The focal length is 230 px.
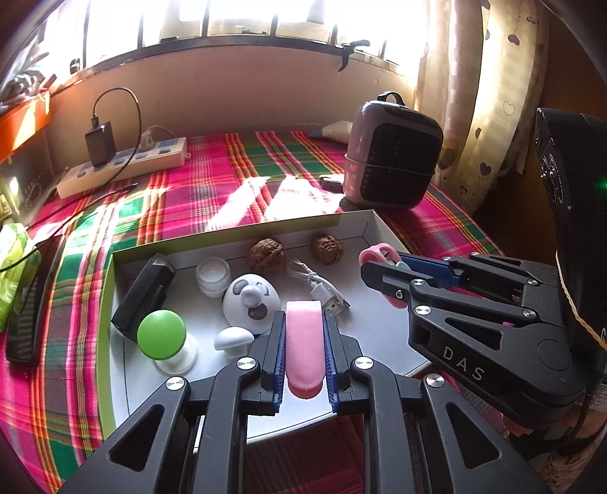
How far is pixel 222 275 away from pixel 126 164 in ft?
0.886

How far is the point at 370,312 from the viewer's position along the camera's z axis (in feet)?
0.591

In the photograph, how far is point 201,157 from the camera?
32.5cm

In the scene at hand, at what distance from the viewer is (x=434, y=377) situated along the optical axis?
0.065 meters

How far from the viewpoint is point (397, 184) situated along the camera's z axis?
250 mm

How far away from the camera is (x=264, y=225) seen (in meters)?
0.183

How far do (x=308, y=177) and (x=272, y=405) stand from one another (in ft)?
0.986

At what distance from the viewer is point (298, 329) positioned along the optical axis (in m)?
0.103

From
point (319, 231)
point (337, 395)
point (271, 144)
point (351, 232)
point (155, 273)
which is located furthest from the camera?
point (271, 144)

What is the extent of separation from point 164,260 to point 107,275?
1.89 inches

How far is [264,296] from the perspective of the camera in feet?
0.496

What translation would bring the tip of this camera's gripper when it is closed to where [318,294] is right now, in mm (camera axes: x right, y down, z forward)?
(12, -7, 44)

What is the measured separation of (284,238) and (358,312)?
0.087 m

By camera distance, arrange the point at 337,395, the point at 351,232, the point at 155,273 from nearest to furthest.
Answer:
the point at 337,395
the point at 155,273
the point at 351,232

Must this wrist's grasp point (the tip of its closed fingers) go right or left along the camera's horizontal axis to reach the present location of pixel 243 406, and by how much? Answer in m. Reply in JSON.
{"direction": "left", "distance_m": 0.019}

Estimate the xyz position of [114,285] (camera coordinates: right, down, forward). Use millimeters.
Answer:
(-143, 20, 133)

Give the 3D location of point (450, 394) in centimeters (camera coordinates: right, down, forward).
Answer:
(4.8, 4.4, 5.6)

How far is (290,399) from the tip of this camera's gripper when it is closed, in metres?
0.054

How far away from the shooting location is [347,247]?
0.225m

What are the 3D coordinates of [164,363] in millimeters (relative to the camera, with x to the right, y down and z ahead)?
(-92, 70, 124)

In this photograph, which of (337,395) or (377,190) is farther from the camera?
(377,190)

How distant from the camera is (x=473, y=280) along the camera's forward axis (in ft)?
0.388

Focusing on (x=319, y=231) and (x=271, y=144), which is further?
(x=271, y=144)

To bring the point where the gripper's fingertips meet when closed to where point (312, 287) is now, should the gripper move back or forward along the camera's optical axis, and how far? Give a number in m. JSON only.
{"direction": "forward", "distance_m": 0.048}

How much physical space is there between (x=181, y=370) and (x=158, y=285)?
6.2 cm

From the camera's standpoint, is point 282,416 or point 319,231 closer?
point 282,416

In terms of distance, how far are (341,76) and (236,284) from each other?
0.517 meters
